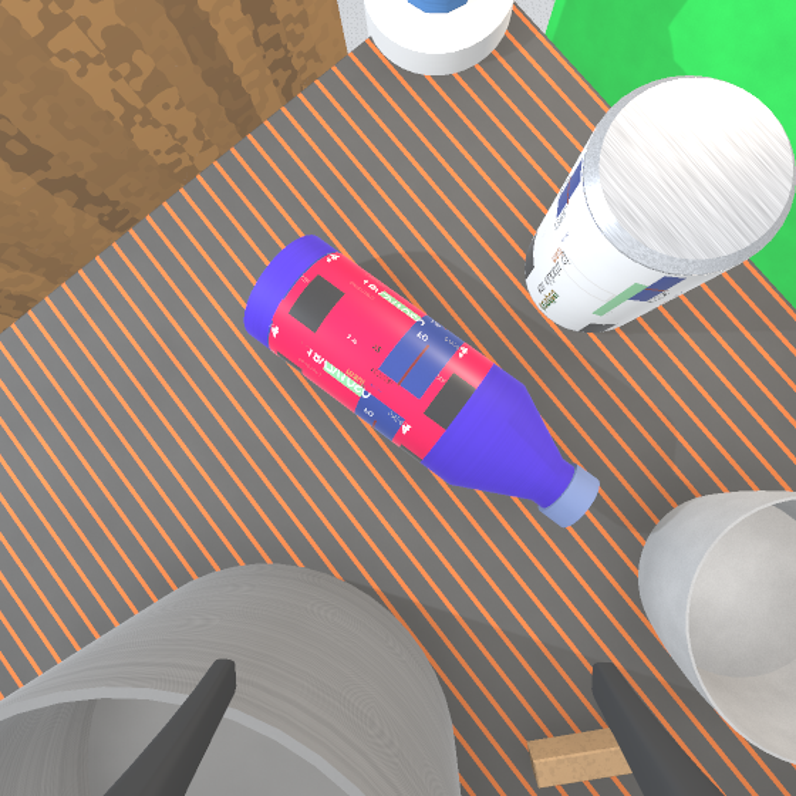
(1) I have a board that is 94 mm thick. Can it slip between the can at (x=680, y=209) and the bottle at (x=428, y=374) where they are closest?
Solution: no
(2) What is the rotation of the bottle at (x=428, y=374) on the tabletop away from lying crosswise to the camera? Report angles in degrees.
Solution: 37
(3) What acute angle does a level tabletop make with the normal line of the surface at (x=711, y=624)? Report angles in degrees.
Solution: 90
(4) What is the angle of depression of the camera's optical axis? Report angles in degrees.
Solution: 85
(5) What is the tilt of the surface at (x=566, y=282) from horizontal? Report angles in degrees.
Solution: 90
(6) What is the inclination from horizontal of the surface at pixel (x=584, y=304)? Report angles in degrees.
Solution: 90
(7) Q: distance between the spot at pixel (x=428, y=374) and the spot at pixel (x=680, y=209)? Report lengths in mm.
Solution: 112
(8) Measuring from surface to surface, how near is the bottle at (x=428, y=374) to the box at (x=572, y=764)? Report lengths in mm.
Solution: 118
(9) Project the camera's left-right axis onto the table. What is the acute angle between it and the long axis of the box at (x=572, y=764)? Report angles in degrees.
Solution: 11
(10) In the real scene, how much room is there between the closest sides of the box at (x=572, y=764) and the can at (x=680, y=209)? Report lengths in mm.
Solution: 215
